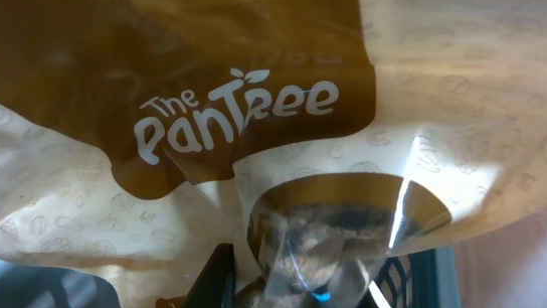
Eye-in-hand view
Operator: Check whether the distance from the camera to the spot at pixel (335, 293) exceeds 0.08 m.
A) Yes
B) No
Robot: B
Operator: Find the depth of the spot at pixel (525, 281).
A) 0.301 m
B) 0.646 m
C) 1.388 m
Robot: B
Operator: Can you tell if the spot at pixel (505, 272) is more than 0.5 m away from the camera?
A) No
B) Yes
Robot: B
Operator: Tell which is farther away: the spot at pixel (198, 280) or the spot at pixel (544, 265).
A) the spot at pixel (198, 280)
B) the spot at pixel (544, 265)
Robot: B
Operator: I need to know: is the spot at pixel (465, 288) nearer the camera than the spot at pixel (492, 241) is?
A) No
B) Yes
Robot: B
